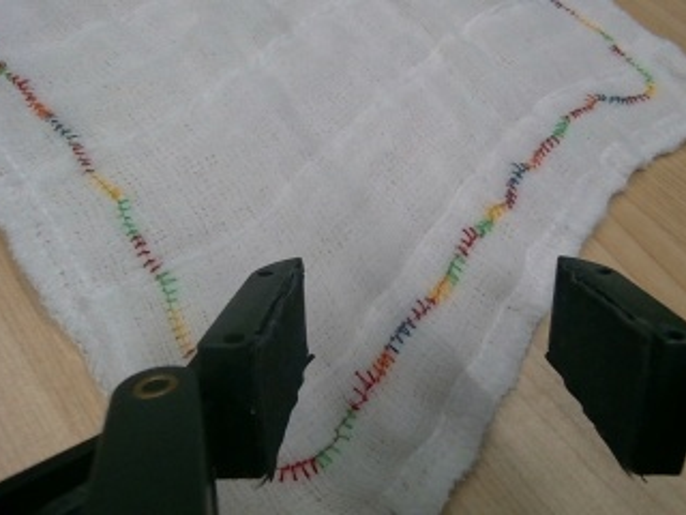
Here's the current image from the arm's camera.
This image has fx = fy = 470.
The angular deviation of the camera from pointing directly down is 28 deg.
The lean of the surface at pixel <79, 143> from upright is 89 deg.
